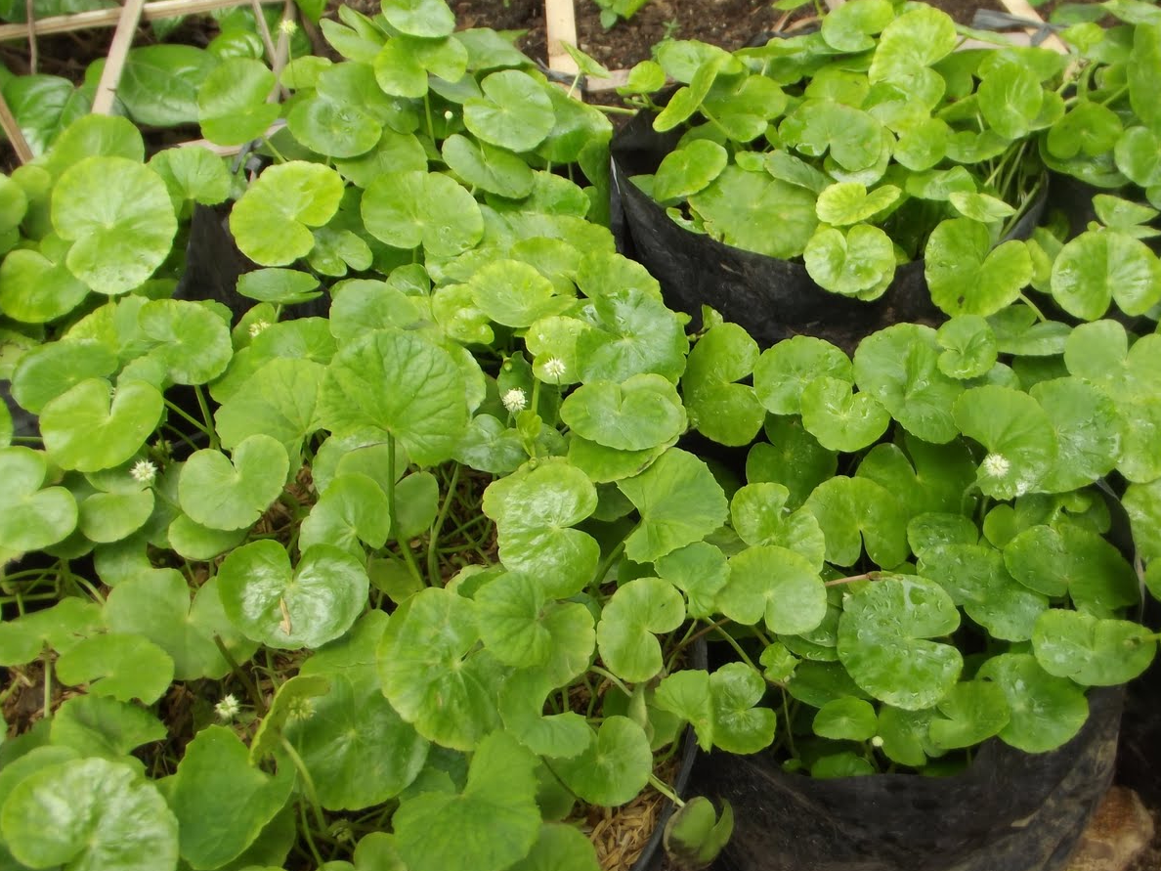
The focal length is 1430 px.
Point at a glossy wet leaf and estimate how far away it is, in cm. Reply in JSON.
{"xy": [95, 836], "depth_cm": 55.7}
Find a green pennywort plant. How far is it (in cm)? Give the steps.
Position in the image: (861, 148)
Edges: (655, 126), (1033, 163)
Span in the image = √((1033 − 655)² + (163 − 126)²) = 380 px
Real span ≈ 21.8 cm
Depth = focal length × real span / span in the image = 1430 × 21.8 / 380 = 82.0 cm
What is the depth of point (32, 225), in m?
0.810
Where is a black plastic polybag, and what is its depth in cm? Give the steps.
Position in the image: (747, 272)
Edges: (613, 209), (934, 325)
Span in the image = √((934 − 613)² + (325 − 209)²) = 341 px
Real span ≈ 19.5 cm
Depth = focal length × real span / span in the image = 1430 × 19.5 / 341 = 81.8 cm
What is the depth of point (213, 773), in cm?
57.9
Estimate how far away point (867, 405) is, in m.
0.712
